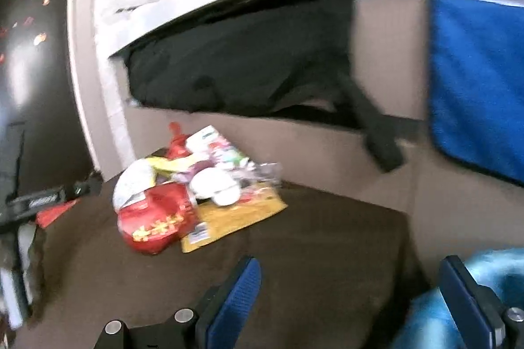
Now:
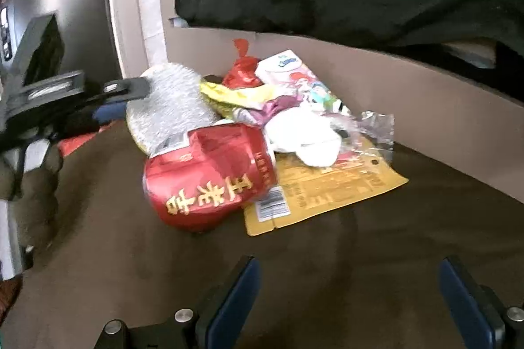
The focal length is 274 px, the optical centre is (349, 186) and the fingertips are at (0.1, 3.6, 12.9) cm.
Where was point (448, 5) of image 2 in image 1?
[294, 76]
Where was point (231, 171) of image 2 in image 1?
[170, 212]
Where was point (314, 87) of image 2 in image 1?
[227, 151]
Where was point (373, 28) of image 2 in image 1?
[257, 102]
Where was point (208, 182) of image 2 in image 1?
[157, 220]
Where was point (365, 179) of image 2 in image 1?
[259, 209]
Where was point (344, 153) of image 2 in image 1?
[245, 195]
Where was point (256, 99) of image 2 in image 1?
[185, 165]
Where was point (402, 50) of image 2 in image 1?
[278, 113]
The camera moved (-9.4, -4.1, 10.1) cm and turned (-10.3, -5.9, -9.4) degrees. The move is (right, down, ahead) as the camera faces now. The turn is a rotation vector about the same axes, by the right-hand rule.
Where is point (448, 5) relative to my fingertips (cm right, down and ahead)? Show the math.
Same point in image 1: (294, 76)
Lens distortion: too large to triangulate
Depth ≈ 18.1 cm
Right of the camera ≈ 8.2 cm
Down from the camera ≈ -15.1 cm
From the fingertips = (right, down, depth) - fingertips = (8.2, -15.1, 18.1) - (0.1, 3.6, 12.9) = (8.1, -18.7, 5.2) cm
Between the fingers? no
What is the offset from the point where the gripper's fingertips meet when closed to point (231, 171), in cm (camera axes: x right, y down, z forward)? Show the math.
Same point in image 1: (170, 212)
Lens distortion: large, but it has little effect on this depth
Without the rotation = (170, 212) rotated by (10.3, 5.9, 9.4) degrees = (209, 137)
Shift in y = 137 - 171 = -34 px
Pixels from centre = 137 - 186 = -49 px
Depth = (focal length * move down - pixels from centre * move ahead) / shift = (274 * (-4.1) - (-49) * 10.1) / (-34) = (-1123.4 - (-494.9)) / (-34) = -628.5 / (-34) = 18.5 cm
Right of the camera ≈ -8.5 cm
Down from the camera ≈ -1.1 cm
From the fingertips = (right, down, depth) - fingertips = (-8.5, -1.1, 18.5) - (0.1, 3.6, 12.9) = (-8.6, -4.7, 5.6) cm
Between the fingers? no
